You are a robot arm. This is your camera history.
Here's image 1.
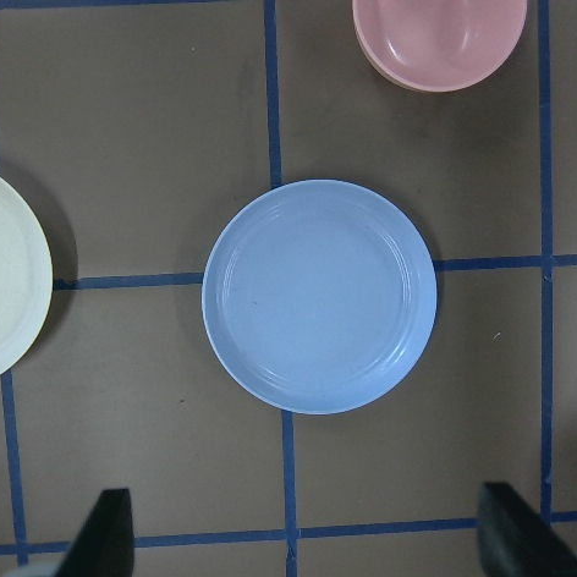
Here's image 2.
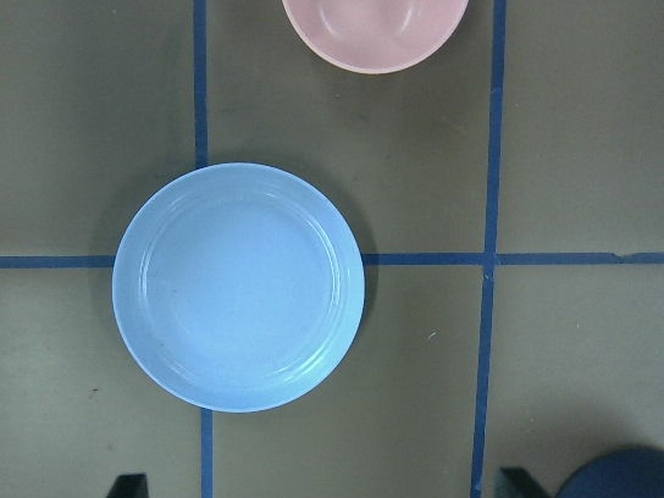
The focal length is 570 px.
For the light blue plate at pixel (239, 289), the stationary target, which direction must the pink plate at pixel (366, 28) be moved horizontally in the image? Left.
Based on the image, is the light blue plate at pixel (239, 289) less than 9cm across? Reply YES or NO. NO.
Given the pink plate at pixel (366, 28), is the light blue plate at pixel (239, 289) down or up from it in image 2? Down.
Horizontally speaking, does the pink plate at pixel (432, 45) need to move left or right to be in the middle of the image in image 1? Left.
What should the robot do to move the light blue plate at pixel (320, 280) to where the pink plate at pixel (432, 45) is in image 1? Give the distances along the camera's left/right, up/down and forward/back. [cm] Right 9.3cm / up 20.0cm / back 1.6cm.
